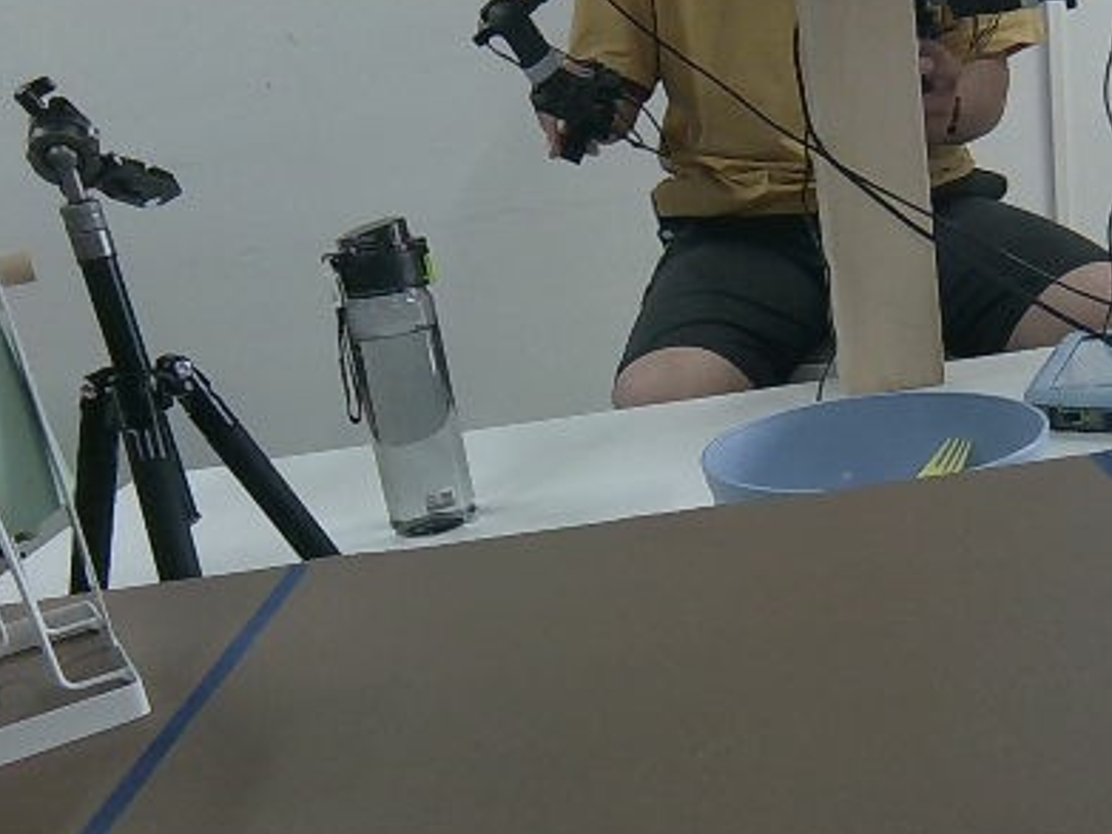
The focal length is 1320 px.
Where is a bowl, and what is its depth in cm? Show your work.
Location: (857, 439)
Edge pixels: (703, 466), (1043, 412)
Size in pixels = √((1043 - 703)² + (466 - 412)²) = 344 px
Real size ≈ 19.8 cm
Distance from the camera = focal length × real size / size in pixels = 1320 × 19.8 / 344 = 76.0 cm
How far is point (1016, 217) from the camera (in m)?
1.522
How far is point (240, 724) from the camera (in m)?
0.494
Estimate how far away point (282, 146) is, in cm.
232.8
